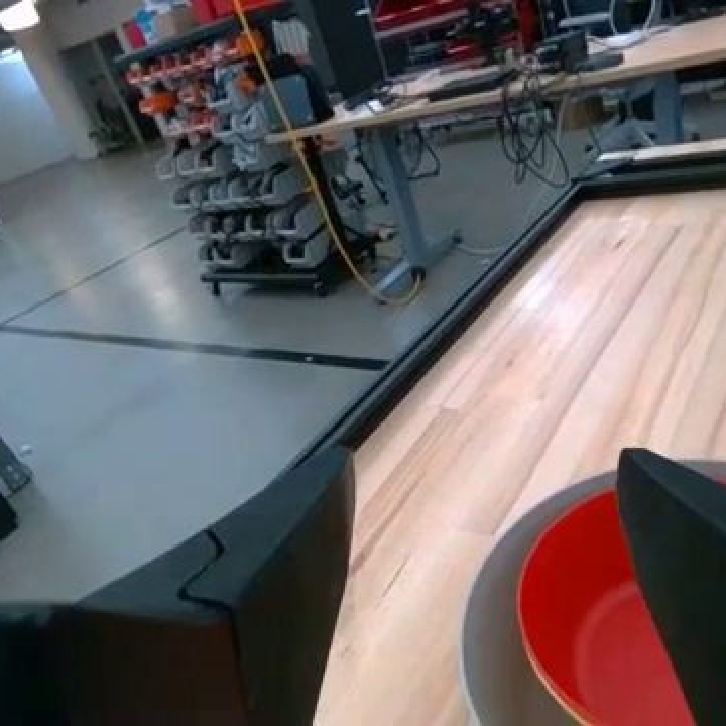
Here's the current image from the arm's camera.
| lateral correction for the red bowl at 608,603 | right |
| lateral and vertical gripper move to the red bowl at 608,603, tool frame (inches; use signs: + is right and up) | [2.4, -4.9] |
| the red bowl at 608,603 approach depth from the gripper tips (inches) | 4.7 |
